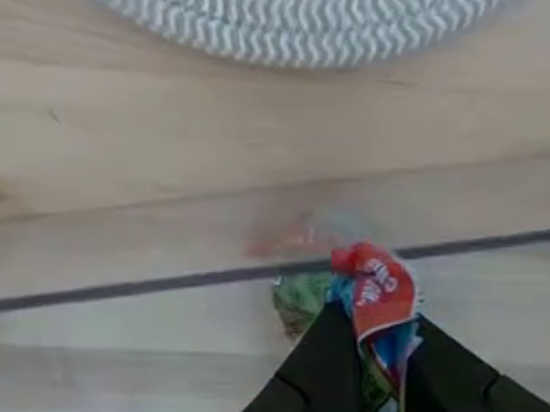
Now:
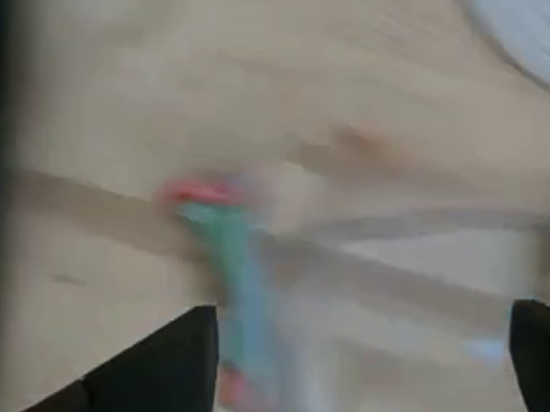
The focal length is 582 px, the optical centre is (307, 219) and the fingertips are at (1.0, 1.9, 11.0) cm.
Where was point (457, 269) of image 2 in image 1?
[163, 336]
